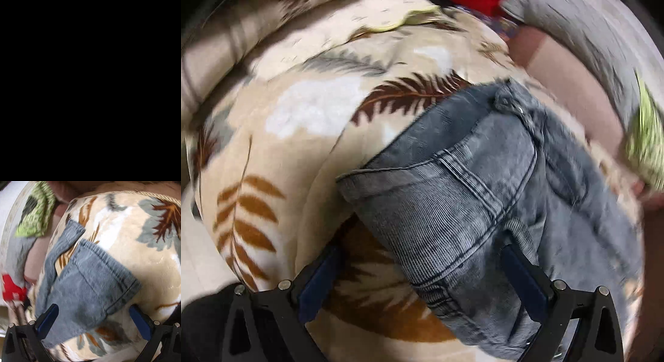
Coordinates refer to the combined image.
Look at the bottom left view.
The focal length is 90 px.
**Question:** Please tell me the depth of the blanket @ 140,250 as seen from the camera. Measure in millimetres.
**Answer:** The camera is 100 mm from the blanket @ 140,250.

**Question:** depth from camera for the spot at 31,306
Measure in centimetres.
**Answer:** Maybe 74.2 cm.

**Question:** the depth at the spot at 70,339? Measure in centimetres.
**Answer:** Maybe 17.6 cm.

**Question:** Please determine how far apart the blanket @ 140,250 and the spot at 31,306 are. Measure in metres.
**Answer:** ~1.061 m

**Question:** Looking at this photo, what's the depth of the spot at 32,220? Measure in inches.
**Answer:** Around 15.8 in.

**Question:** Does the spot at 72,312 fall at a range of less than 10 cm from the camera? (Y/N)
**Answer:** N

